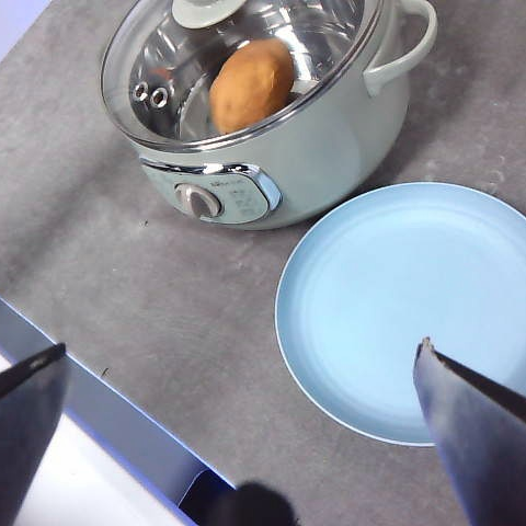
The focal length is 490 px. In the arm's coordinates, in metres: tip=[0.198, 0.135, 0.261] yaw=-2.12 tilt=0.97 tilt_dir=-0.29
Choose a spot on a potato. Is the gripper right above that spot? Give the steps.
Potato: at (251, 87)
Where the gripper would land: (368, 484)
Error right in the image: about -0.046 m
Error up in the image: about 0.285 m
Image right, in the arm's axes = (cos(yaw), sin(yaw)) = (cos(-2.12), sin(-2.12)) = (-0.522, -0.853)
Image up, in the arm's axes = (-sin(yaw), cos(yaw)) = (0.853, -0.522)
Move = error right * image right + error up * image up = -0.046 * (-0.522, -0.853) + 0.285 * (0.853, -0.522) = (0.267, -0.110) m
Target = tip + move = (0.198, 0.135) + (0.267, -0.110) = (0.465, 0.025) m
Distance to move = sqrt(0.267^2 + (-0.110)^2) = 0.289 m
Lined up (within 0.02 m)? 0.289 >= 0.02, so no
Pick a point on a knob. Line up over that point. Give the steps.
Knob: at (199, 203)
Where the gripper would land: (368, 484)
Error right in the image: about -0.095 m
Error up in the image: about 0.194 m
Image right, in the arm's axes = (cos(yaw), sin(yaw)) = (cos(-2.12), sin(-2.12)) = (-0.522, -0.853)
Image up, in the arm's axes = (-sin(yaw), cos(yaw)) = (0.853, -0.522)
Move = error right * image right + error up * image up = -0.095 * (-0.522, -0.853) + 0.194 * (0.853, -0.522) = (0.215, -0.020) m
Target = tip + move = (0.198, 0.135) + (0.215, -0.020) = (0.413, 0.115) m
Distance to move = sqrt(0.215^2 + (-0.020)^2) = 0.216 m
Lined up to begin with (within 0.02 m)? 0.216 >= 0.02, so no
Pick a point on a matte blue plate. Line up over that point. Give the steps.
Matte blue plate: at (412, 262)
Where the gripper would land: (368, 484)
Error right in the image: about 0.054 m
Error up in the image: about 0.155 m
Image right, in the arm's axes = (cos(yaw), sin(yaw)) = (cos(-2.12), sin(-2.12)) = (-0.522, -0.853)
Image up, in the arm's axes = (-sin(yaw), cos(yaw)) = (0.853, -0.522)
Move = error right * image right + error up * image up = 0.054 * (-0.522, -0.853) + 0.155 * (0.853, -0.522) = (0.104, -0.127) m
Target = tip + move = (0.198, 0.135) + (0.104, -0.127) = (0.302, 0.008) m
Distance to move = sqrt(0.104^2 + (-0.127)^2) = 0.164 m
Lined up to begin with (within 0.02 m)? 0.164 >= 0.02, so no
